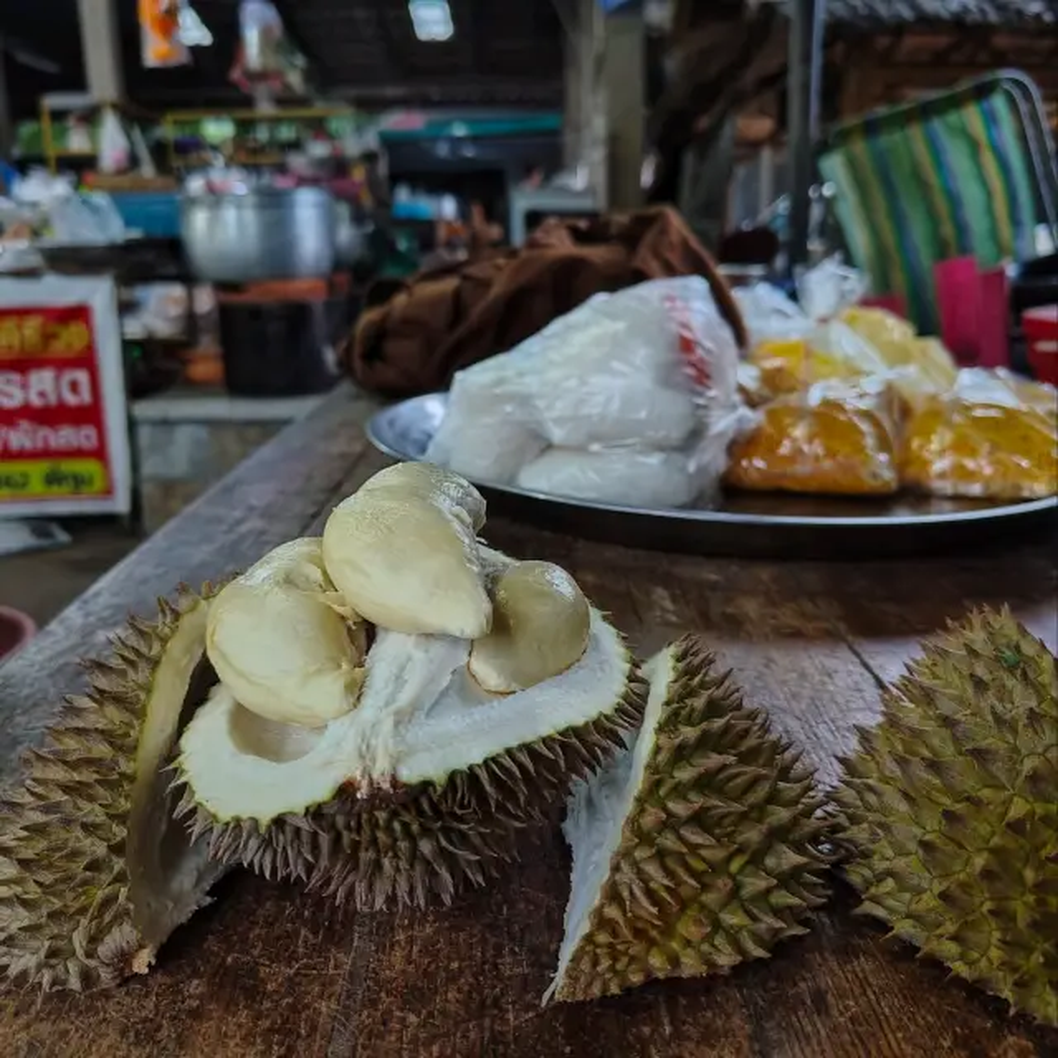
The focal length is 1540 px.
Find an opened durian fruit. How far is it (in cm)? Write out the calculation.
Location: (397, 701)
Endpoints: (192, 830), (576, 586)
Size in pixels = √((576 - 192)² + (830 - 586)²) = 455 px
Real size ≈ 15.6 cm
Depth = focal length × real size / size in pixels = 1540 × 15.6 / 455 = 52.8 cm
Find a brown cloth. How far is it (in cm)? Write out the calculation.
Location: (518, 296)
Endpoints: (346, 356), (693, 237)
Size in pixels = √((693 - 346)² + (356 - 237)²) = 367 px
Real size ≈ 33.4 cm
Depth = focal length × real size / size in pixels = 1540 × 33.4 / 367 = 140.2 cm
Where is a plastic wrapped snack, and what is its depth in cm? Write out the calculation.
Location: (605, 399)
Endpoints: (427, 452), (738, 362)
Size in pixels = √((738 - 427)² + (452 - 362)²) = 324 px
Real size ≈ 20.2 cm
Depth = focal length × real size / size in pixels = 1540 × 20.2 / 324 = 96.0 cm
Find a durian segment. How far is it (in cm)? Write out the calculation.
Location: (425, 771)
Endpoints: (194, 827), (643, 705)
Size in pixels = √((643 - 194)² + (827 - 705)²) = 465 px
Real size ≈ 15.9 cm
Depth = focal length × real size / size in pixels = 1540 × 15.9 / 465 = 52.7 cm
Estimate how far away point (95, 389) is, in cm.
136.1
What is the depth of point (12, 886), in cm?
54.1
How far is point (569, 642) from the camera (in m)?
0.544
